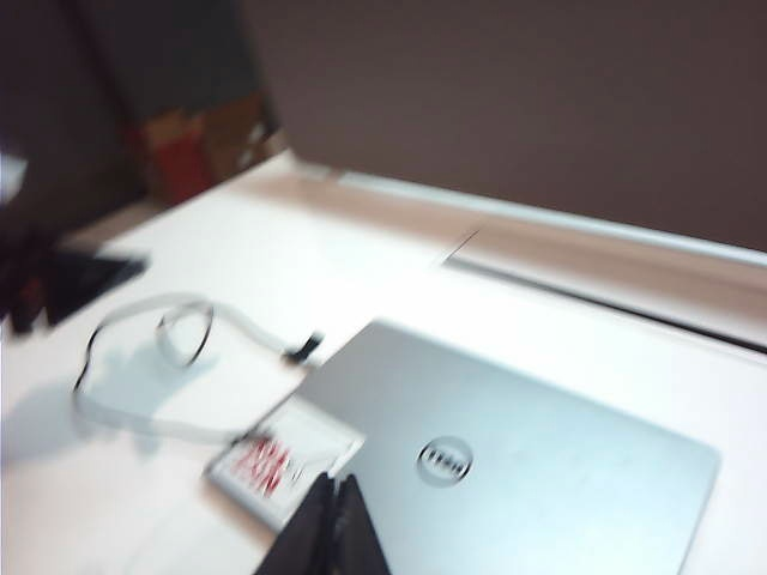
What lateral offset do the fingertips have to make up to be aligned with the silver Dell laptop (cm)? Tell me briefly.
Should be 7.9cm to the right.
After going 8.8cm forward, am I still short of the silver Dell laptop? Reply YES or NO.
YES
